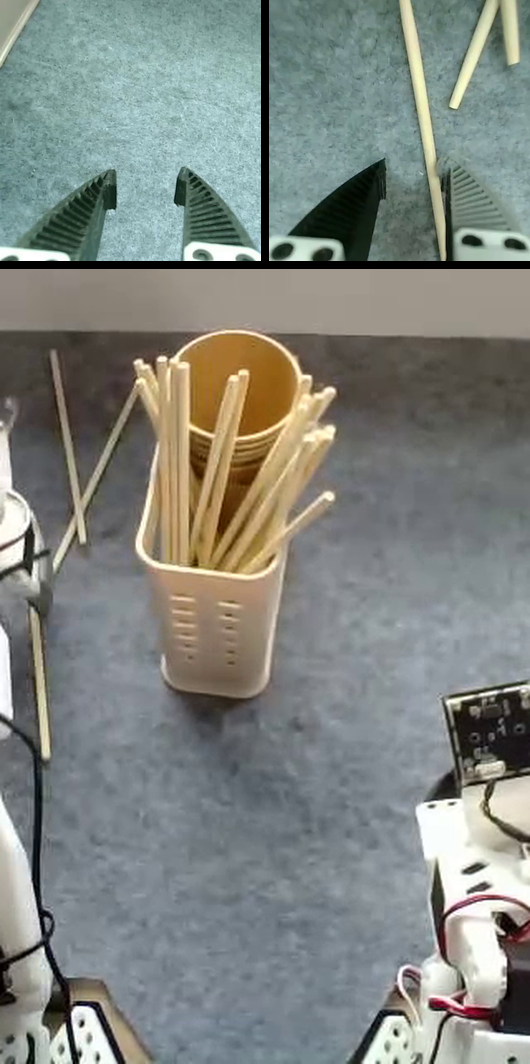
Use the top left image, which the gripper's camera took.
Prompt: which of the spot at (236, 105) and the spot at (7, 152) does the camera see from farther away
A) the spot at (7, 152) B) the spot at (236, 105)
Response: B

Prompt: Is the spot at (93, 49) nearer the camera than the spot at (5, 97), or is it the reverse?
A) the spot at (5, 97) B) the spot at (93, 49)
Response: A

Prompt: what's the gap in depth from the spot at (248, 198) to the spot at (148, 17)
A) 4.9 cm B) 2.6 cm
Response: A

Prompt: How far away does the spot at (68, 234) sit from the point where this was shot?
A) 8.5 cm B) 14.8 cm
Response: A

